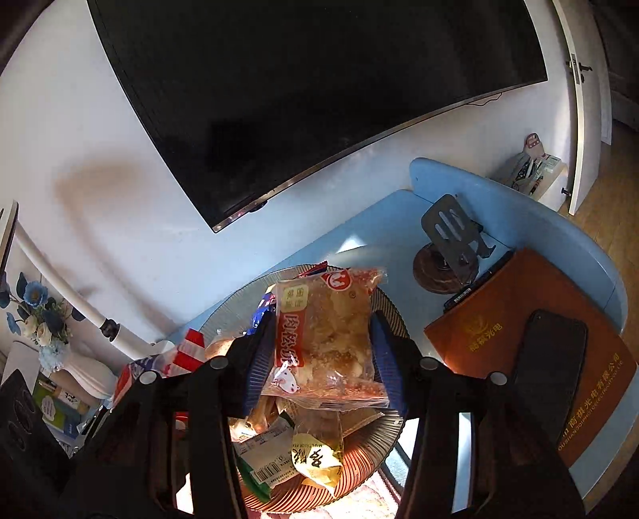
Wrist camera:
1. Would you say the surface at (241, 431) sits under 32 centimetres away from the camera?
yes
2. Would you say the surface at (267, 353) sits under 5 centimetres away from the camera?
no
3. Would you say the surface at (377, 58) sits under 13 centimetres away from the camera?
no
4. Would you say the surface at (477, 237) sits under 64 centimetres away from the camera?
yes
